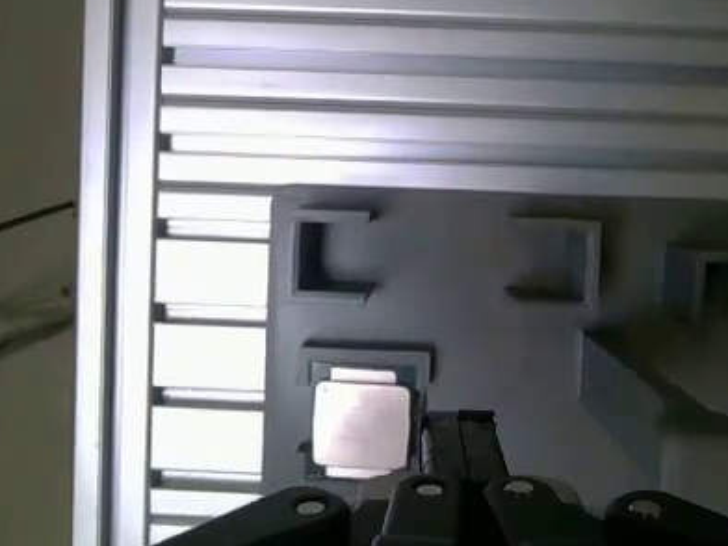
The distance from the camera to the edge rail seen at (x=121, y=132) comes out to 0.346m.
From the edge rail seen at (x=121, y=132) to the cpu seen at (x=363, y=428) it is 0.176m.
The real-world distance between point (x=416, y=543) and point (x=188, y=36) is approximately 0.291m.
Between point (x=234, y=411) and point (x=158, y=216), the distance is 0.098m.
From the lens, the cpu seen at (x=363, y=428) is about 0.328m away.
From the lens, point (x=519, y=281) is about 0.332m away.
